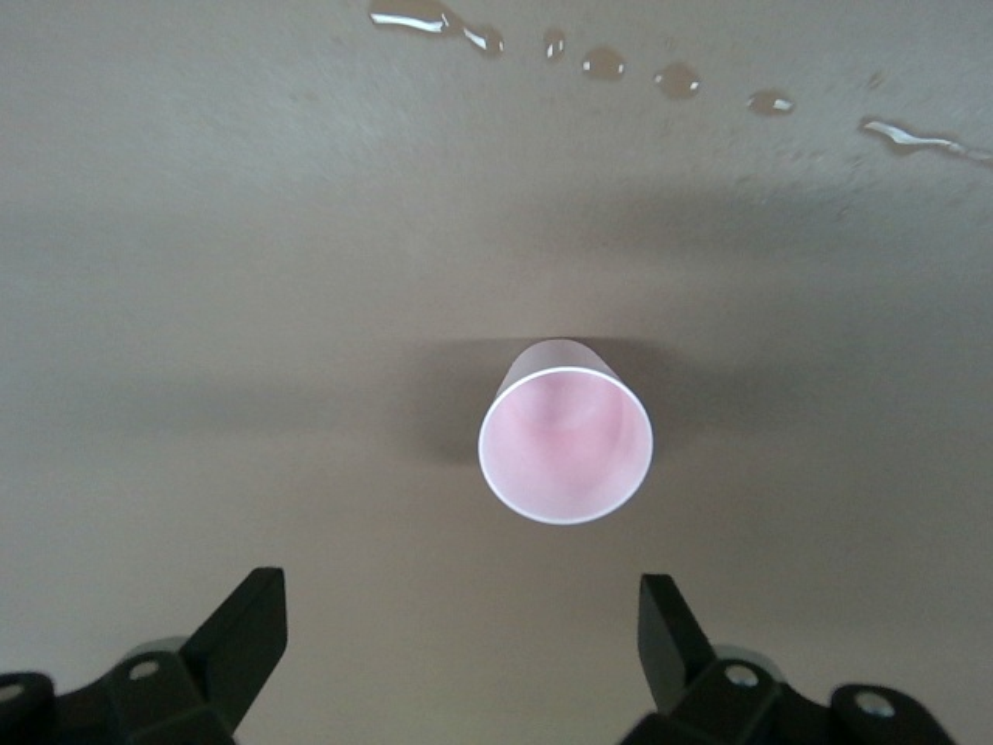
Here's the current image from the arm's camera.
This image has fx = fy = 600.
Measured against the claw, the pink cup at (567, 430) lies right.
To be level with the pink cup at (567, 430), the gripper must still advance 18.7 cm.
